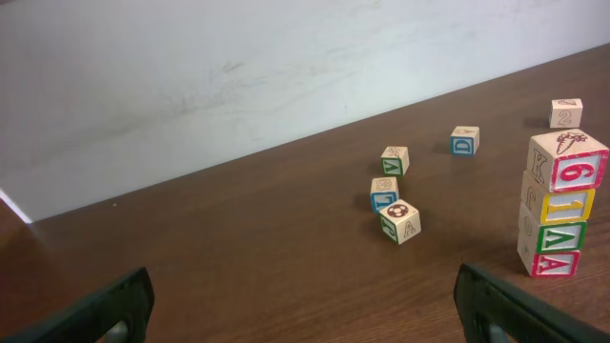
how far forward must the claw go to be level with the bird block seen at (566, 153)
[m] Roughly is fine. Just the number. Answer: 0.11
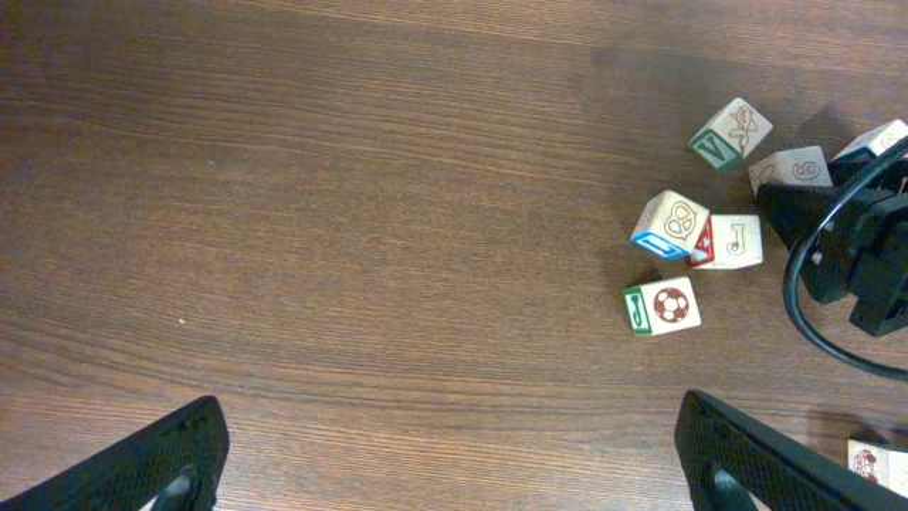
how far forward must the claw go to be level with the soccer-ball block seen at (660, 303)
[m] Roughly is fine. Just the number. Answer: 0.16
